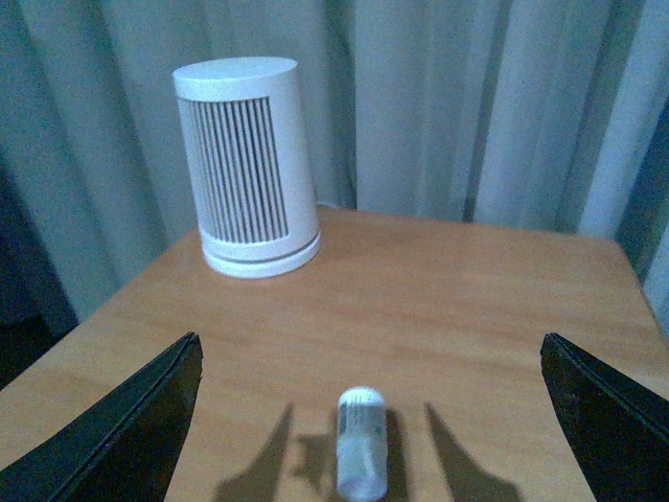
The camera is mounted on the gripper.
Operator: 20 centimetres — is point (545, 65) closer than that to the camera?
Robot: Nope.
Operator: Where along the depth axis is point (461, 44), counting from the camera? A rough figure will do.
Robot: 44 centimetres.
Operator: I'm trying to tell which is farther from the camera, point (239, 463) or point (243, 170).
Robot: Point (243, 170).
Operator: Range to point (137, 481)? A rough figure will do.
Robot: 7 centimetres.
